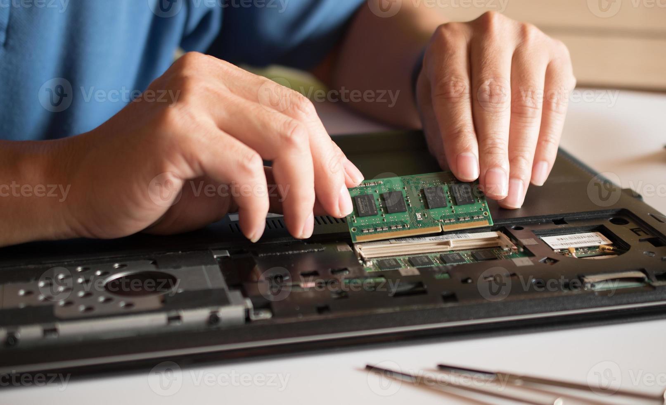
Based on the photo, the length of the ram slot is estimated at sixty-nine millimetres.
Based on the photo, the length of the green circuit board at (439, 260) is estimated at seventy-one millimetres.
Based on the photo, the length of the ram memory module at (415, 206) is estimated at sixty-five millimetres.
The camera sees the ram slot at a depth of four hundred thirteen millimetres.
